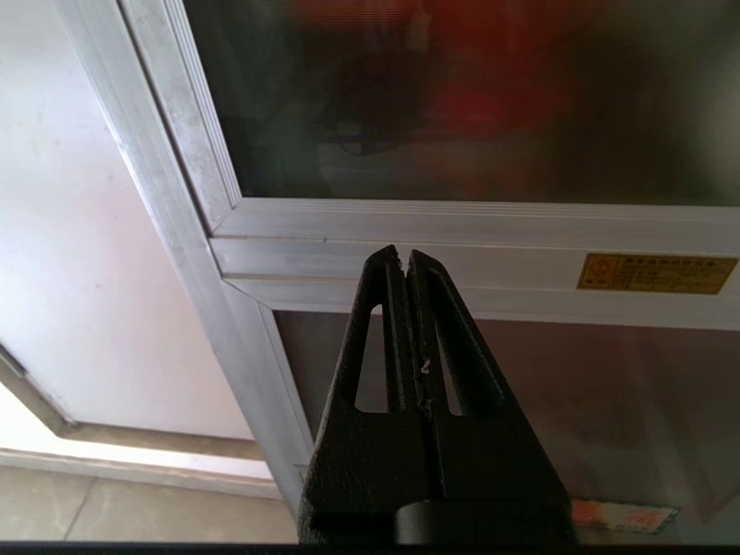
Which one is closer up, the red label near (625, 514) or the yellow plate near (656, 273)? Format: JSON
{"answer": "yellow plate"}
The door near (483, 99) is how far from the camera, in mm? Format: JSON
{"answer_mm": 260}
